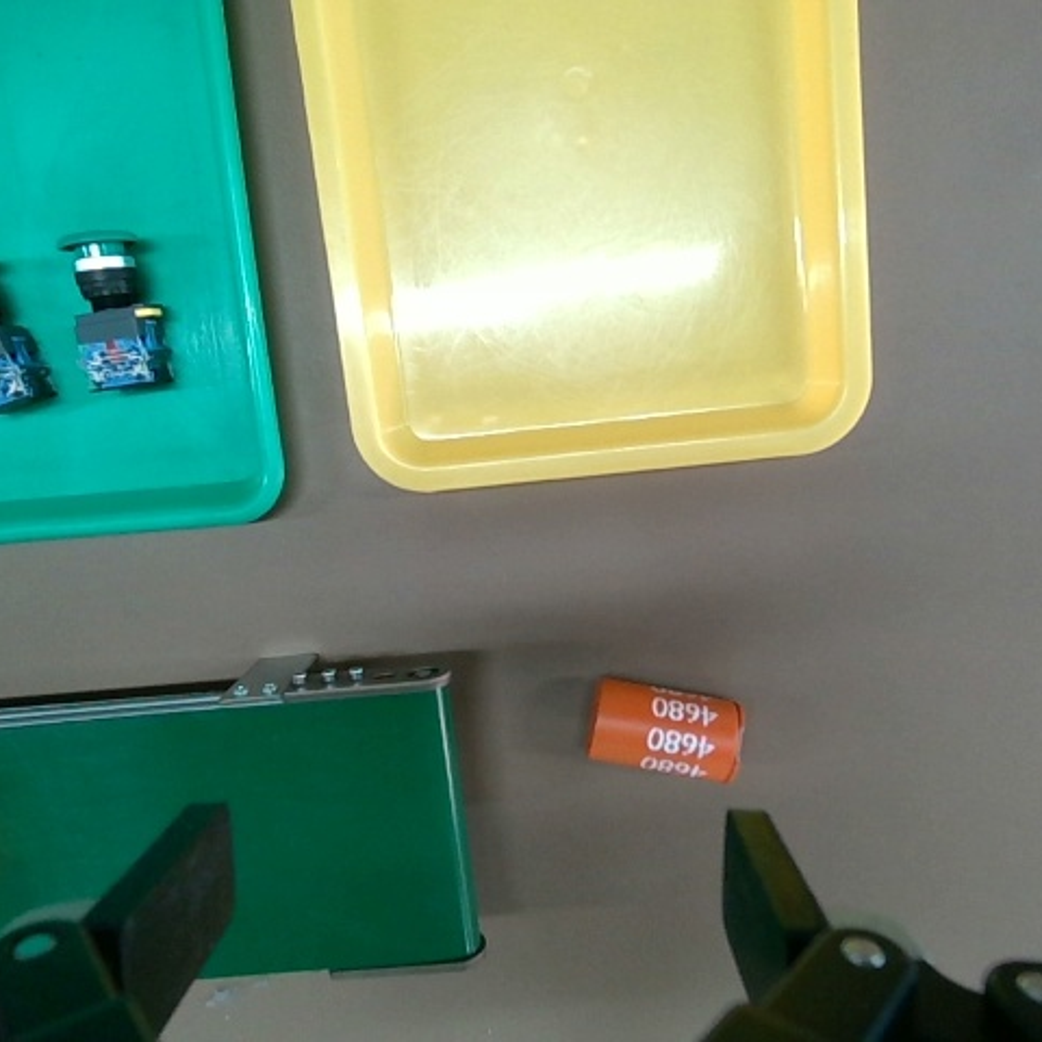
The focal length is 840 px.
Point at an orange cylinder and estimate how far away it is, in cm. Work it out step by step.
Position in the image: (654, 728)
Opposite edges: (593, 716), (740, 744)
Size in pixels = √((740 − 593)² + (744 − 716)²) = 150 px
Real size ≈ 7.9 cm
Distance = focal length × real size / size in pixels = 840 × 7.9 / 150 = 44.2 cm
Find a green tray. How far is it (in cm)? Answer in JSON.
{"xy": [11, 124], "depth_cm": 43.4}
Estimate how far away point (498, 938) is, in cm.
50.9
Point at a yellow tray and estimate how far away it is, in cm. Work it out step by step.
Position in the image: (591, 205)
Opposite edges: (328, 247), (864, 223)
Size in pixels = √((864 − 328)² + (247 − 223)²) = 537 px
Real size ≈ 26.4 cm
Distance = focal length × real size / size in pixels = 840 × 26.4 / 537 = 41.3 cm
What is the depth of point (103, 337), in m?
0.424
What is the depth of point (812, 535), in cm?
46.0
